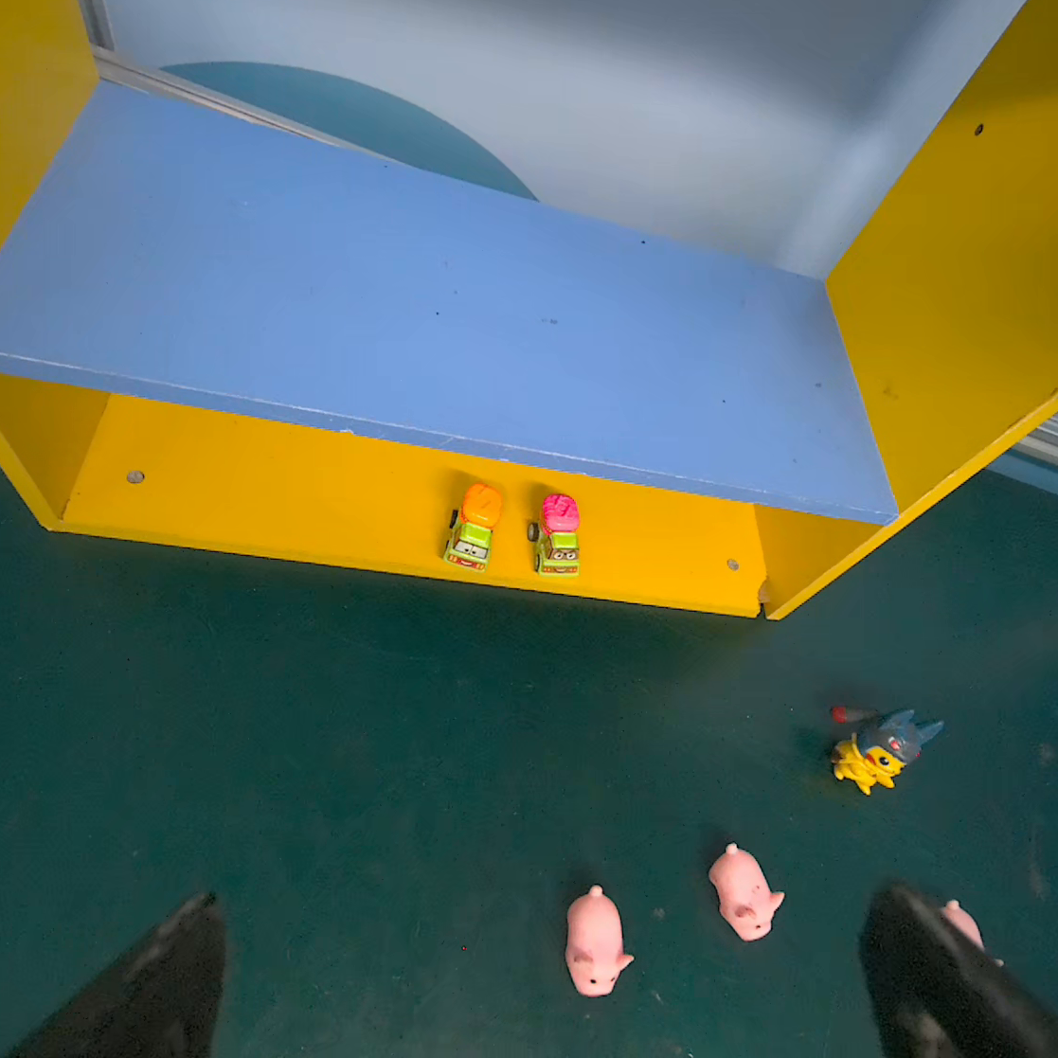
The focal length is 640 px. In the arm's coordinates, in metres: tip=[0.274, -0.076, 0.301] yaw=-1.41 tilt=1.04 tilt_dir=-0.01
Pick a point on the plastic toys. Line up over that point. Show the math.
Plastic toys: pixel (558, 536)
Going straight down, the gripper lands at: (385, 941)
Error right in the picture ≈ 0.082 m
Error up in the picture ≈ 0.217 m
Picture right, in the arm's axes = (cos(yaw), sin(yaw)) = (cos(-1.41), sin(-1.41)) = (0.160, -0.987)
Picture up, in the arm's axes = (-sin(yaw), cos(yaw)) = (0.987, 0.160)
Move = error right × picture right + error up × picture up = 0.082 × (0.160, -0.987) + 0.217 × (0.987, 0.160) = (0.227, -0.046) m
Goal = tip + move = (0.274, -0.076) + (0.227, -0.046) = (0.501, -0.122) m
Length of the move = √(0.227² + (-0.046)²) = 0.232 m
Lined up before moving (within 0.02 m)? 0.232 ≥ 0.02, so no
